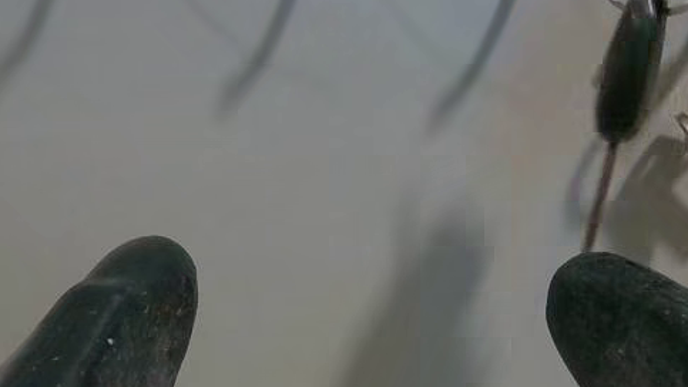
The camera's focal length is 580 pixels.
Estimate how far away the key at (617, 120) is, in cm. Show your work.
True size ≈ 1.1 cm
Edge pixels: (595, 115), (639, 126)
Apparent size = √((639 - 595)² + (126 - 115)²) = 45 px
Distance = focal length × true size / apparent size = 580 × 1.1 / 45 = 14.2 cm
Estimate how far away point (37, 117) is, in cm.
16.2
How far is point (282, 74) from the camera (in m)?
0.164
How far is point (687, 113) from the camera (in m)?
0.178
